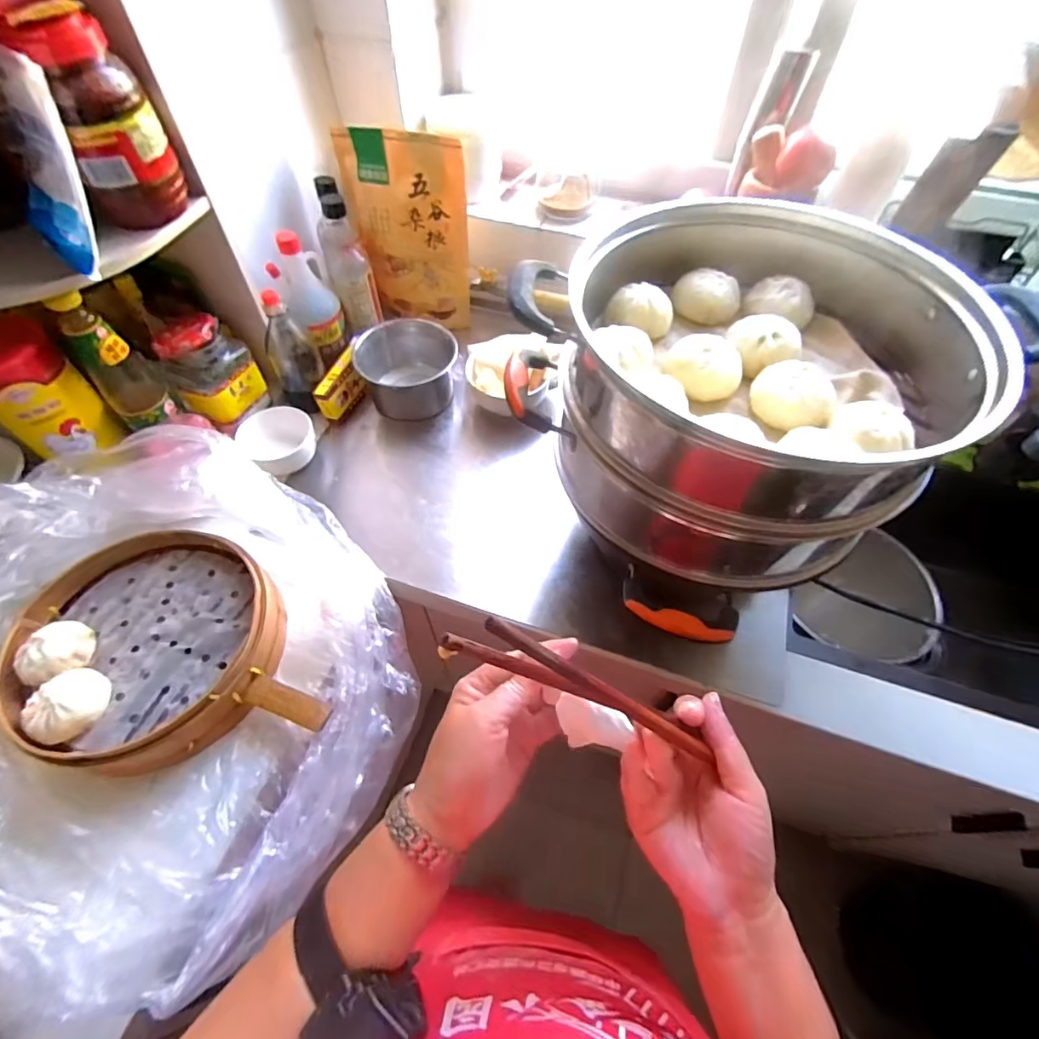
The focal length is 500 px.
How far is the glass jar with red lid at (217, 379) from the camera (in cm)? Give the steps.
Opposite edges: (164, 323), (247, 415)
Physical size ≈ 17.1 cm
Size in the image = √((247 − 164)² + (415 − 323)²) = 124 px
Distance from the camera = focal length × physical size / size in the image = 500 × 17.1 / 124 = 69.0 cm
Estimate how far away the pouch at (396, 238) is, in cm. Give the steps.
Opposite edges: (396, 129), (406, 316)
Physical size ≈ 29.9 cm
Size in the image = √((406 − 396)² + (316 − 129)²) = 187 px
Distance from the camera = focal length × physical size / size in the image = 500 × 29.9 / 187 = 79.9 cm
